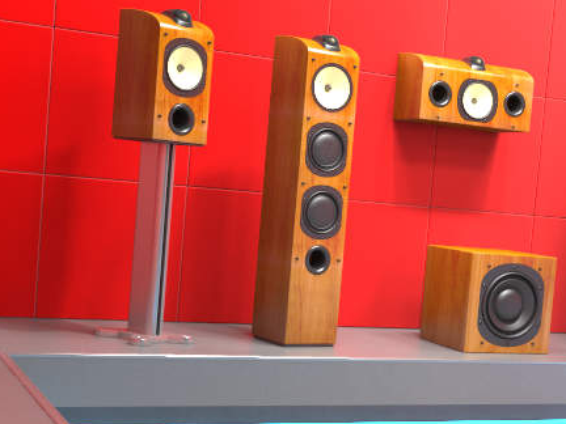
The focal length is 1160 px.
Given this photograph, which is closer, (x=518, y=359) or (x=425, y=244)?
(x=518, y=359)

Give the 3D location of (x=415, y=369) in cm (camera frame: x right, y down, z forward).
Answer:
(44, 52, 380)

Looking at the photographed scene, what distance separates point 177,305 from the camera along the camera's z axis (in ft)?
14.2

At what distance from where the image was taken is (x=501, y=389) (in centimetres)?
392

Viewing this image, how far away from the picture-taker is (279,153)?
3.97 meters

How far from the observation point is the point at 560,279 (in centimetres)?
491

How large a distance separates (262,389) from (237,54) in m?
1.36

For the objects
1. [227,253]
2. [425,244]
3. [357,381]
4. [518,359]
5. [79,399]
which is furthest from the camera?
[425,244]

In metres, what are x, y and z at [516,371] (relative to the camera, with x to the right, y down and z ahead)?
(0.81, 0.55, 3.94)

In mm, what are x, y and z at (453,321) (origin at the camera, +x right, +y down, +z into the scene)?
(615, 394, 4147)

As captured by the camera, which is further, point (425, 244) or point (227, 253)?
point (425, 244)

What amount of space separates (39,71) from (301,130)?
94 cm

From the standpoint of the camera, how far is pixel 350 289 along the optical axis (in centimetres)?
457

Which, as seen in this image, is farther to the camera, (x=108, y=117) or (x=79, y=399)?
(x=108, y=117)

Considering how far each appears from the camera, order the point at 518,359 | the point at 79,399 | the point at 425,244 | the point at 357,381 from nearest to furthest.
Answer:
the point at 79,399 < the point at 357,381 < the point at 518,359 < the point at 425,244

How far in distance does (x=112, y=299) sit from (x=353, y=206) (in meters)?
0.99

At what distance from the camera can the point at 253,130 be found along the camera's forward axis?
173 inches

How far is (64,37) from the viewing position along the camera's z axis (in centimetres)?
415

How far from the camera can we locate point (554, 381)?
3996mm

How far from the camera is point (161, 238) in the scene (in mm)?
3771

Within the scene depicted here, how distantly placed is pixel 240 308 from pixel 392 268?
2.12 feet

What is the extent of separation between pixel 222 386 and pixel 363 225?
122 centimetres

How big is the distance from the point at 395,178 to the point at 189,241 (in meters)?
0.86
